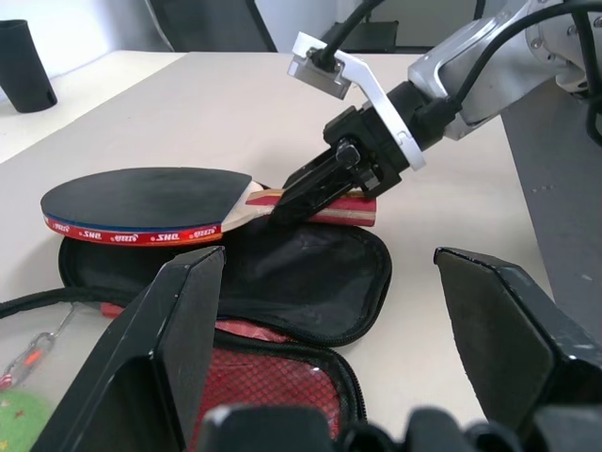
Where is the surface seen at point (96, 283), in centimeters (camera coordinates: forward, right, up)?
(27.1, -15.1, -4.1)

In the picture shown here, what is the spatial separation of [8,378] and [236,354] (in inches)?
5.97

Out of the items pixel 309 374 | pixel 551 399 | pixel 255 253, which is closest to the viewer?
pixel 551 399

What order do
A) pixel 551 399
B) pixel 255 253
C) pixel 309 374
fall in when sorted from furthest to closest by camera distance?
pixel 255 253 → pixel 309 374 → pixel 551 399

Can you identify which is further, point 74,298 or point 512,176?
point 512,176

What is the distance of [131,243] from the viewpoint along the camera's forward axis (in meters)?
0.231

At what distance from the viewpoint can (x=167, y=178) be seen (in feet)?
1.059

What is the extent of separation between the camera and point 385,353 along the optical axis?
22.8 centimetres

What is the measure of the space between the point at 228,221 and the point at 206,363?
0.181m

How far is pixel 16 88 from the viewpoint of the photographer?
0.602m

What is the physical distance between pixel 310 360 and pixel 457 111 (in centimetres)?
17.4

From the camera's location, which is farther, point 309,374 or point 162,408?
point 309,374

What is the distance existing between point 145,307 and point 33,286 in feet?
0.969

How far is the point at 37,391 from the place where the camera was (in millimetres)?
224

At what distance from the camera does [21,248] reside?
1.087 ft

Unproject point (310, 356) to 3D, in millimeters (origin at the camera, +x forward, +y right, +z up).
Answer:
(211, 6, -73)

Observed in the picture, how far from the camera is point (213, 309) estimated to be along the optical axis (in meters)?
0.091

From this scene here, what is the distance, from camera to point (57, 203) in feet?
0.857

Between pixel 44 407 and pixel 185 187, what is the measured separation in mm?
175

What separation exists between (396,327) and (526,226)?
15.8 centimetres

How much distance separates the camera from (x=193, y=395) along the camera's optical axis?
0.071 m

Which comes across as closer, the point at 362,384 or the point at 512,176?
the point at 362,384

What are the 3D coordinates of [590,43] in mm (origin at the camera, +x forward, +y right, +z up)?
(190, 151, 97)
